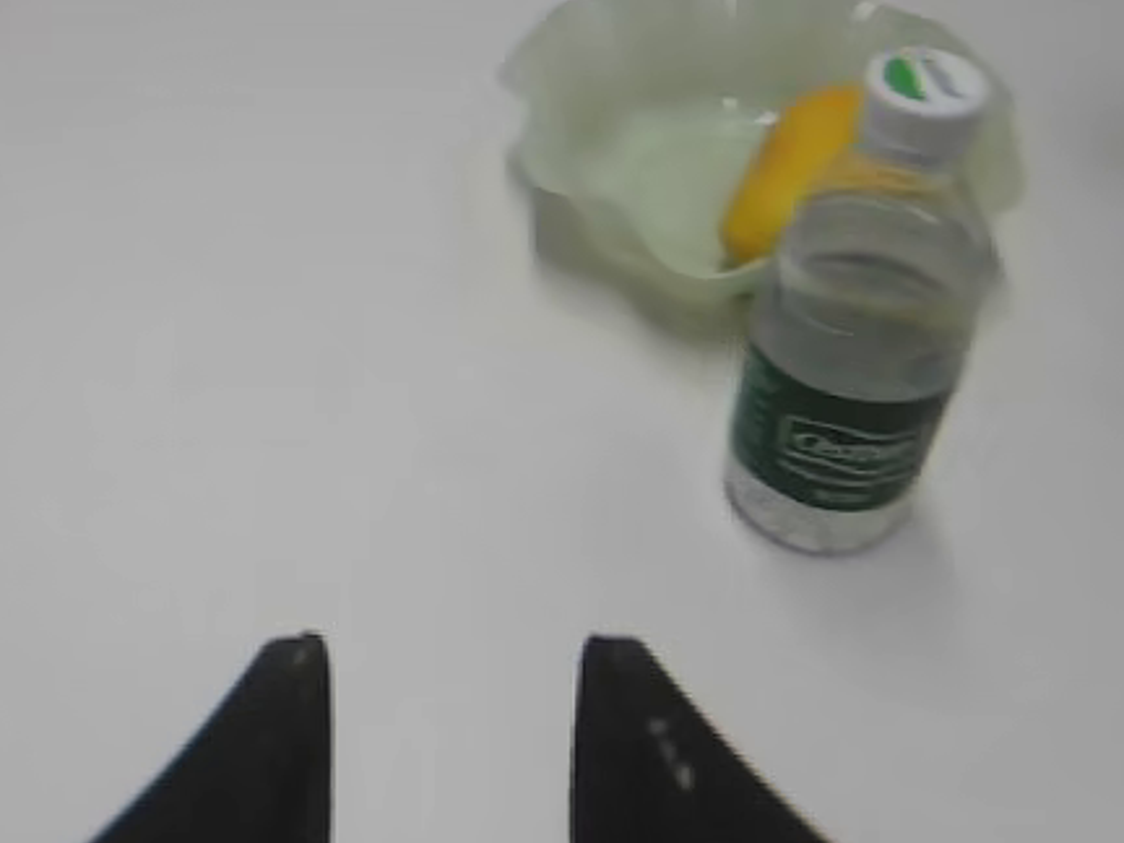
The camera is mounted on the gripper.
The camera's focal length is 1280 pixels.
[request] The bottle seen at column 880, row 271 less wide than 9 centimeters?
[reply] Yes
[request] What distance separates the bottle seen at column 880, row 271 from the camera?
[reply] 0.35 meters
